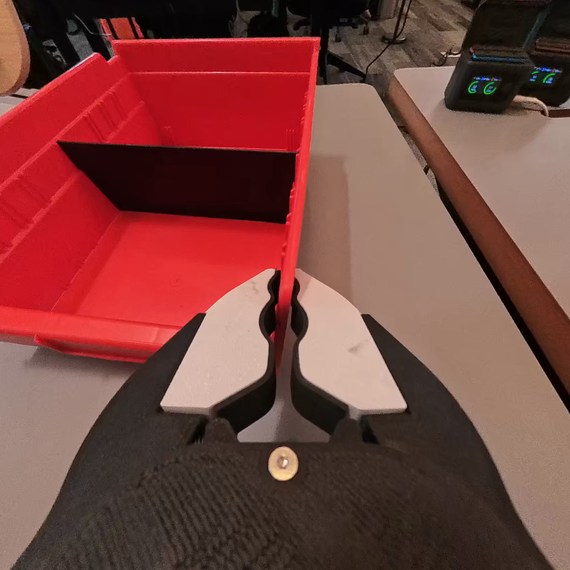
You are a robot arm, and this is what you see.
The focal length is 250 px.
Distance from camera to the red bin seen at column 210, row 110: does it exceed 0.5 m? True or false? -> false
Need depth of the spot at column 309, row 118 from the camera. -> 0.176 m
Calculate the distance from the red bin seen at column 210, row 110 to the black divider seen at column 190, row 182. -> 0.130 m
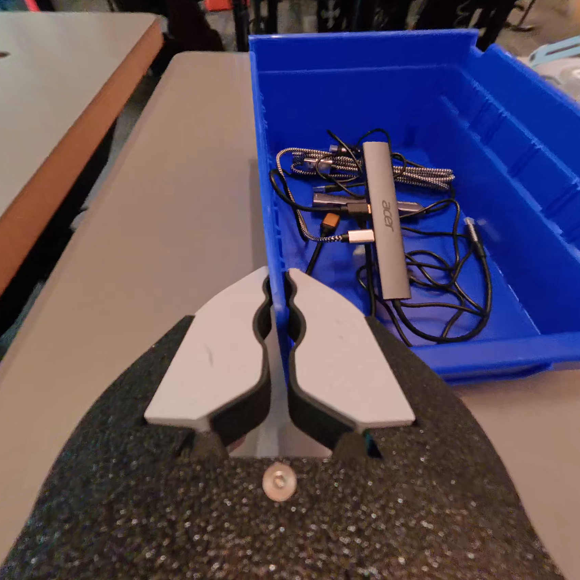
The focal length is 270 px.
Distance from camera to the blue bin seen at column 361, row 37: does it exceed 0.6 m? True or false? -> false
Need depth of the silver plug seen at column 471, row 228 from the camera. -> 0.251 m
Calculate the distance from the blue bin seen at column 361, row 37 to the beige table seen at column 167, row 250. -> 0.258 m
